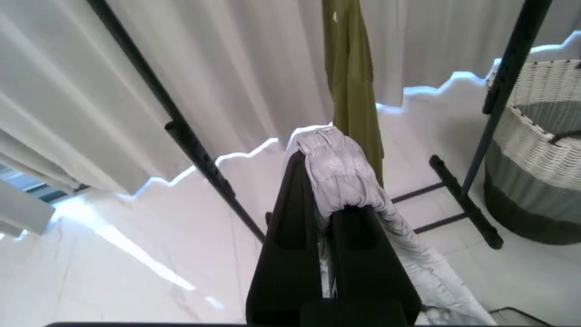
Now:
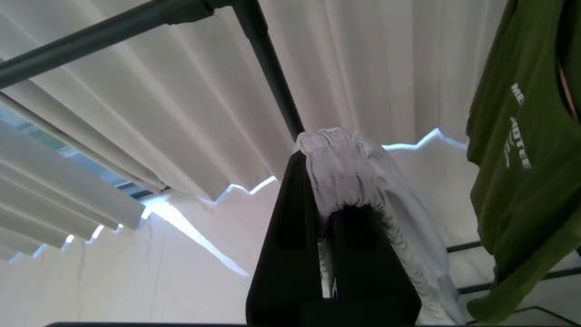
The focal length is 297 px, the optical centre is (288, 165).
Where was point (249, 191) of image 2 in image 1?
[168, 182]
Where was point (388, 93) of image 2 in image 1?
[293, 74]
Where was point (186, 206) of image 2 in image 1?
[103, 204]
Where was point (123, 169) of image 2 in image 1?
[24, 164]
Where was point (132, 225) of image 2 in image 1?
[38, 230]
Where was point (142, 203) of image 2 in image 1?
[52, 205]
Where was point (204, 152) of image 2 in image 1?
[116, 141]
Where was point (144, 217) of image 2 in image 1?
[54, 220]
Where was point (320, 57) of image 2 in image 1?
[218, 35]
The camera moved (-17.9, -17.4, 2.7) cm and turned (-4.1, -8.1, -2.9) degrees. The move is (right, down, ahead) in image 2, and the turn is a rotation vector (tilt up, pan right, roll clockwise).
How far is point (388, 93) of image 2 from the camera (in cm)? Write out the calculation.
In image 1: (293, 74)
Lens distortion: small
With the camera's turn undone = (293, 74) rotated by (4.1, 8.1, 2.9) degrees = (341, 50)
Shift in x = 341 - 388 = -47 px
Pixels from centre = 341 - 288 = 53 px
Depth = (focal length × move right - pixels from centre × move ahead) / shift = (297 × (-17.9) - 53 × 2.7) / (-47) = (-5316.3 - 143.1) / (-47) = -5459.4 / (-47) = 116.2 cm
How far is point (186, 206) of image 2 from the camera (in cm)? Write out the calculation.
In image 1: (103, 204)
Lens distortion: small
With the camera's turn undone = (103, 204) rotated by (4.1, 8.1, 2.9) degrees = (157, 173)
Shift in y = 173 - 206 = -33 px
Pixels from centre = 173 - 165 = 8 px
Depth = (focal length × move down - pixels from centre × move ahead) / shift = (297 × (-17.4) - 8 × 2.7) / (-33) = (-5167.8 - 21.6) / (-33) = -5189.4 / (-33) = 157.3 cm
